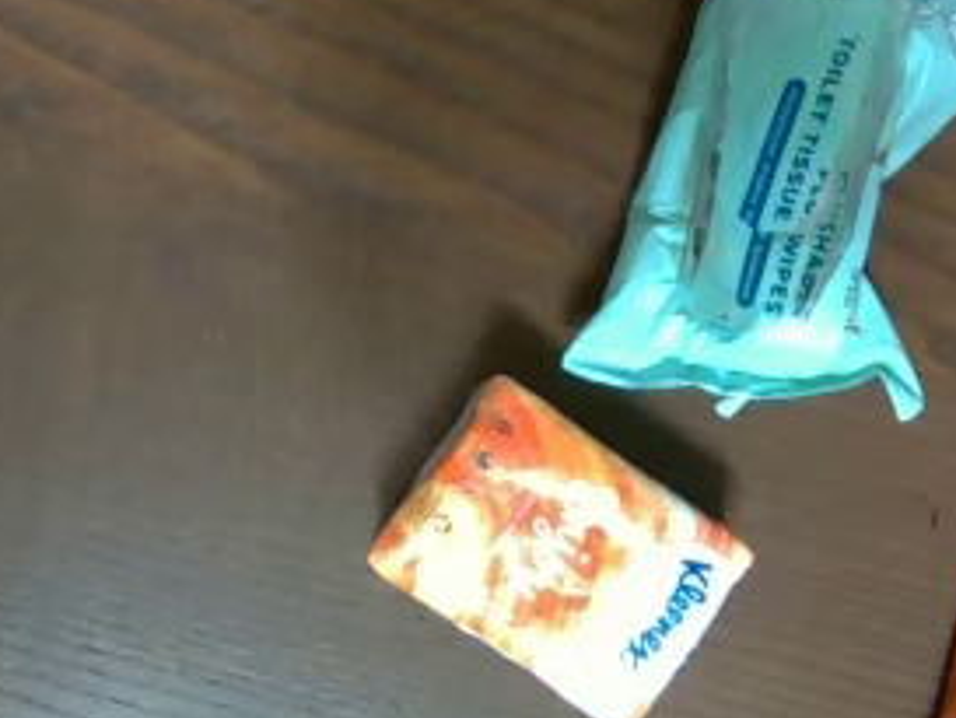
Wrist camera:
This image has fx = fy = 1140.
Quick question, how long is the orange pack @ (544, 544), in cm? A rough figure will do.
About 7 cm

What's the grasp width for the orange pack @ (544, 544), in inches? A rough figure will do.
About 2 in

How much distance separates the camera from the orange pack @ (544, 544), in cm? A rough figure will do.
About 26 cm

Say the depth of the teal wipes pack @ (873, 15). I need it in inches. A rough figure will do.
About 9 in

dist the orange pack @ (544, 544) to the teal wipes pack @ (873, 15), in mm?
About 133 mm

